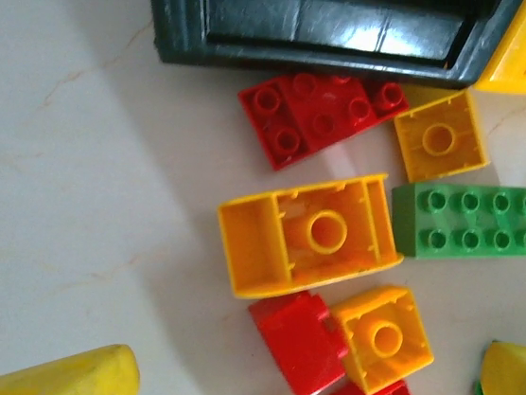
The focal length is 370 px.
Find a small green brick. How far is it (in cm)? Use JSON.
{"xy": [442, 221], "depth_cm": 15.4}
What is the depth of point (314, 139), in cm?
14.2
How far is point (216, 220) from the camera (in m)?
0.149
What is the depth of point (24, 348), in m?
0.130
